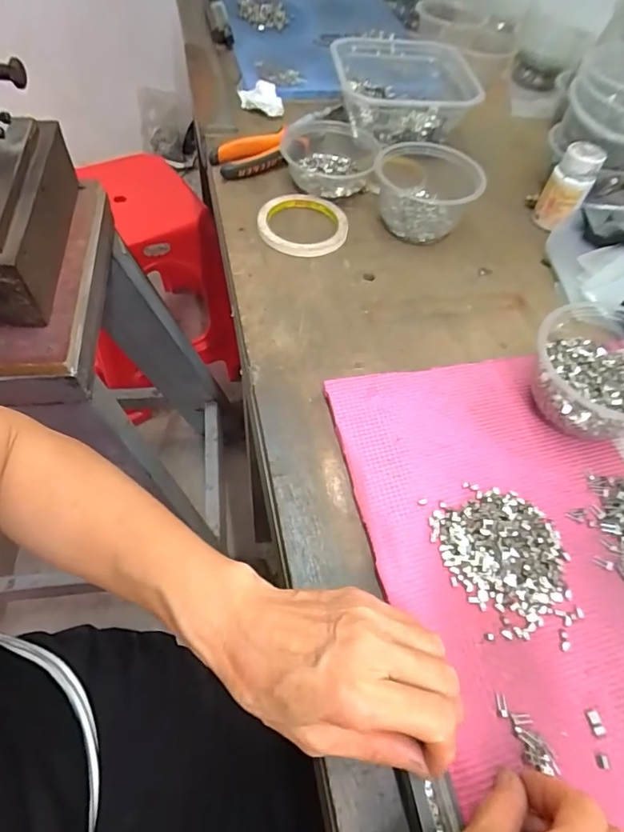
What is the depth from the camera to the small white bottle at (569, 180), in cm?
54.2
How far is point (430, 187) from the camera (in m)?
0.506
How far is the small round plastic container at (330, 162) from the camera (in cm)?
57.8
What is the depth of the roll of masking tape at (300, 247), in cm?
53.2
